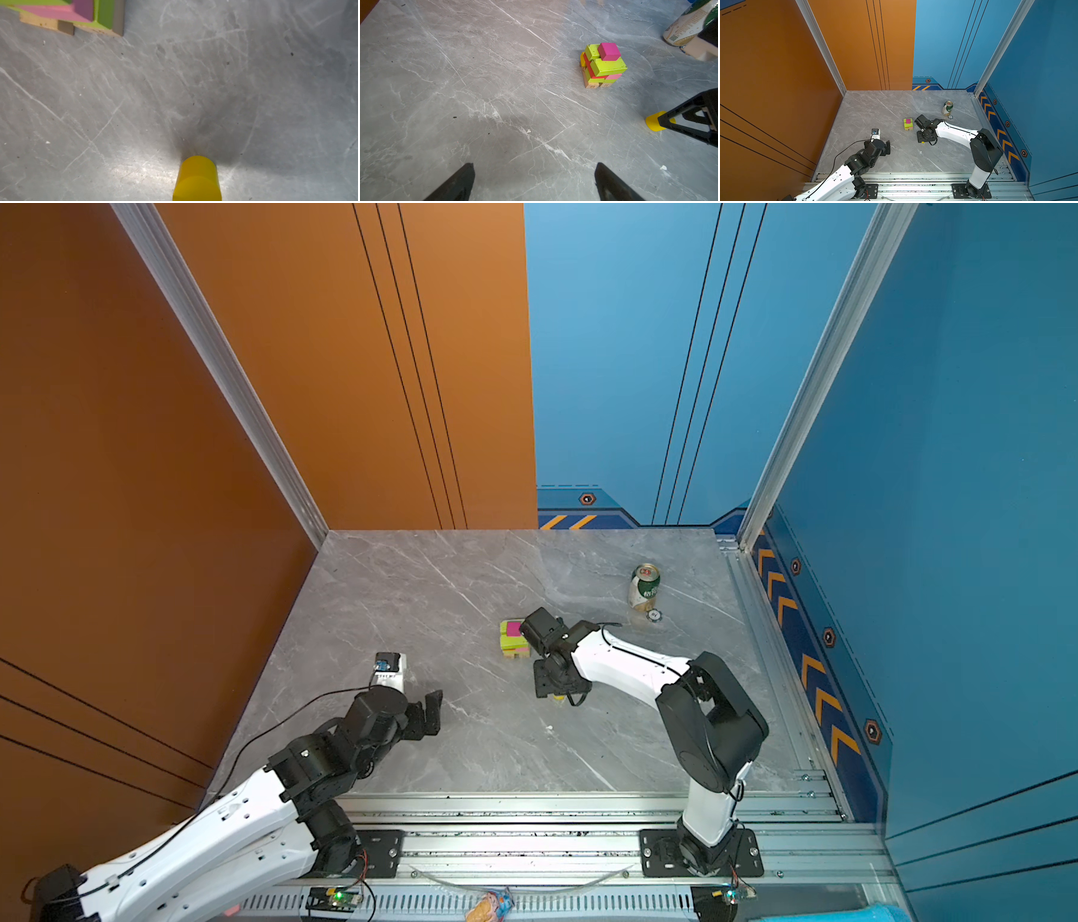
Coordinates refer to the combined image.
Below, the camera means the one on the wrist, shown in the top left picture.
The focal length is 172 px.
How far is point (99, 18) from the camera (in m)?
0.090
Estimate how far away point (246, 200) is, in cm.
13.4
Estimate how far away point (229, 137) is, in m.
0.126
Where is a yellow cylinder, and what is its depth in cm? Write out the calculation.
Pixel: (196, 191)
Opposite edges: (172, 194), (219, 186)
Span in pixels = √((219 − 172)² + (194 − 186)²) = 48 px
True span ≈ 2.8 cm
Distance = focal length × true span ÷ span in pixels = 172 × 2.8 ÷ 48 = 10.0 cm
